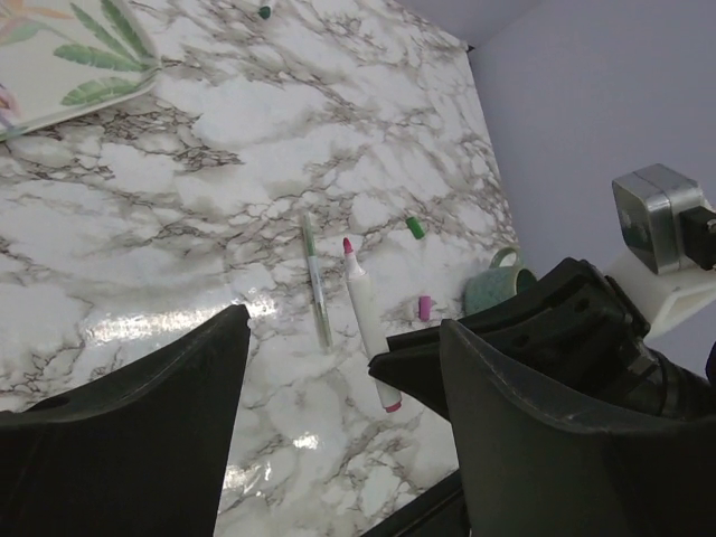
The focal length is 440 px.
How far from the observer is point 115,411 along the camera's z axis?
0.074 metres

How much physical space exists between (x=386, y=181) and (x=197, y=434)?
1.670 ft

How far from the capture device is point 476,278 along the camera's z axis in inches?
24.77

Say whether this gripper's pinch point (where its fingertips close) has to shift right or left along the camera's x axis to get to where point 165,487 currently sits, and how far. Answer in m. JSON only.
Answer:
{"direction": "left", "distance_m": 0.032}

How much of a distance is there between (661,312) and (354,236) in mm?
350

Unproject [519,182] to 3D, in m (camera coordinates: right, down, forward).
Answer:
(0.313, -0.179, 0.861)

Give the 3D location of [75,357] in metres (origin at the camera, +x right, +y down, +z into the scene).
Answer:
(-0.195, 0.057, 0.295)

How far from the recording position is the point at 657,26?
696 millimetres

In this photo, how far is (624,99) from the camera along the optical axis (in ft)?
2.399

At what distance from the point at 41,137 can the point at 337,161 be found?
294 millimetres

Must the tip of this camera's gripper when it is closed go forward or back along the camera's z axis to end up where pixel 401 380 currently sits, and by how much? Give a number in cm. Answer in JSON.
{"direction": "forward", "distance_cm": 9.1}

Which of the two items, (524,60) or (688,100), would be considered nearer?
(688,100)

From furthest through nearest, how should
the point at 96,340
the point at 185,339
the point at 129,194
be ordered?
1. the point at 129,194
2. the point at 96,340
3. the point at 185,339

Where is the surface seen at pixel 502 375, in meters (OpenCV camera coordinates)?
(0.030, 0.021, 0.092)

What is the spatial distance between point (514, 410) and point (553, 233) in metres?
0.825

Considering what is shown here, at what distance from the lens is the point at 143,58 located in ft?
1.230

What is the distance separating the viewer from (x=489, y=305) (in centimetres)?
58.9

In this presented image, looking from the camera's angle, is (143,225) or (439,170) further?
(439,170)

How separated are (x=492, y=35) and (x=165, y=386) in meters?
0.990

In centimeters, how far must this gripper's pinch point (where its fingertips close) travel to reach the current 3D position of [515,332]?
11.0

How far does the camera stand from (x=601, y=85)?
2.474ft

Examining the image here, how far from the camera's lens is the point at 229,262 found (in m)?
0.394

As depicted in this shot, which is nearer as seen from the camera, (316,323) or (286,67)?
(316,323)

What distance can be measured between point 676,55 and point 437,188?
43.4 centimetres

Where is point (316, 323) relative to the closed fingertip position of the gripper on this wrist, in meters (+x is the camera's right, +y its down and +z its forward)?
(-0.039, 0.032, 0.294)

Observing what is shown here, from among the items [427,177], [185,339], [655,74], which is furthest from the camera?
[655,74]

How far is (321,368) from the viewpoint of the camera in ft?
1.426
